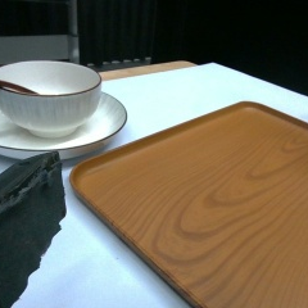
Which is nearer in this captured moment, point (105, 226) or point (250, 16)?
point (105, 226)

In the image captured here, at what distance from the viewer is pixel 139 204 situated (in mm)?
260

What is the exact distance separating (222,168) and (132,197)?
0.119m

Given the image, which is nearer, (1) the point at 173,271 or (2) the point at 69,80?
(1) the point at 173,271

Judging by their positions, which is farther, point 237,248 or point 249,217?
point 249,217

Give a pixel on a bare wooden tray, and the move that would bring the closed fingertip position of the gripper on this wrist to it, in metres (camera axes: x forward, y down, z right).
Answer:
(248,198), offset (0.170, 0.038, 0.081)

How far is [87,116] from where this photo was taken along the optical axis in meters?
0.317

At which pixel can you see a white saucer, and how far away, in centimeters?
(95, 125), 36.7 centimeters

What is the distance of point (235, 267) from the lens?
8.31 inches

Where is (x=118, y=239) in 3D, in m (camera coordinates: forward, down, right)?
(0.226, 0.068, -0.028)

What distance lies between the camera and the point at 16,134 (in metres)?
0.331

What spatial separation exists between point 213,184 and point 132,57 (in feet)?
8.722

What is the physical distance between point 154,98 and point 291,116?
0.239 m

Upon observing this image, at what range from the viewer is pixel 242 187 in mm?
297

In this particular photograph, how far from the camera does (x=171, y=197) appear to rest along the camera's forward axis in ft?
0.897

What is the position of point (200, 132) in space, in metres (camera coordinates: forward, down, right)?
(0.394, -0.030, 0.067)

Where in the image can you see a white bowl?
(46, 94)

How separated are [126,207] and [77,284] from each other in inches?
3.15

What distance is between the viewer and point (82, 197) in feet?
0.822

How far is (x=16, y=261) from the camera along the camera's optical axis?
0.223ft
